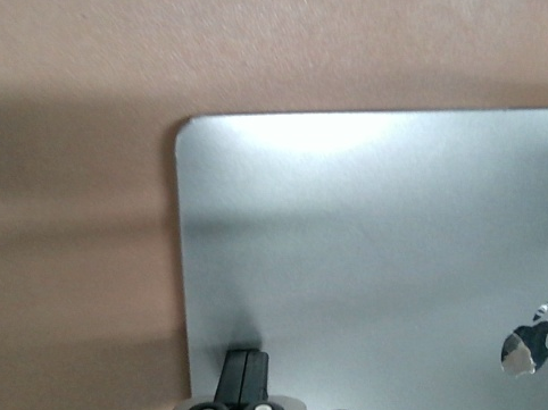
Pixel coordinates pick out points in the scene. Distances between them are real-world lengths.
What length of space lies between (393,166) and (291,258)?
50 millimetres

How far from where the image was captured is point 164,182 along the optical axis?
142 mm

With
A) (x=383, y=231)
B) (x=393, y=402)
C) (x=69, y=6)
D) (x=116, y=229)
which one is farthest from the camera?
(x=393, y=402)

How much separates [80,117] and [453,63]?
0.129 metres

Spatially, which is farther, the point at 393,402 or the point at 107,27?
the point at 393,402

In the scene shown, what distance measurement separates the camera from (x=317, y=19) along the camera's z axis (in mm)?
142

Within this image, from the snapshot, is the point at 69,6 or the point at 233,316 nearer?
the point at 69,6

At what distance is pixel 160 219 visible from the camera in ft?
0.477

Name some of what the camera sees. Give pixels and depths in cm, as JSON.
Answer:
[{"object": "lid", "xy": [397, 229], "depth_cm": 16.7}]

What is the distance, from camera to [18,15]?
118 mm

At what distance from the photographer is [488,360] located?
0.669ft

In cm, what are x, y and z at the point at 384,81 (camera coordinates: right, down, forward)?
(3.9, -4.3, 15.5)

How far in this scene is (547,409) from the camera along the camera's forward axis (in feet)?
0.753

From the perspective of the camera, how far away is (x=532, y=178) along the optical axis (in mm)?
180

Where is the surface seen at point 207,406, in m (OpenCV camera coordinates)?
(-0.018, 0.055, 0.119)

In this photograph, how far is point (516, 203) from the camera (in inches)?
7.12

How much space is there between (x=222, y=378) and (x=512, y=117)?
5.64 inches

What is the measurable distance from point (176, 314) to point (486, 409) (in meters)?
0.163
